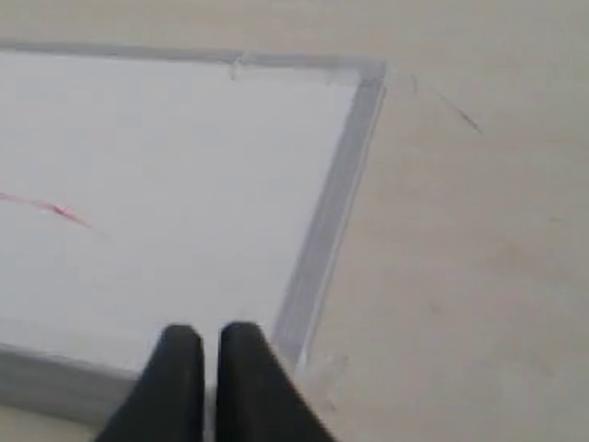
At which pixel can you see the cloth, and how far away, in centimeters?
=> I can't spot any cloth.
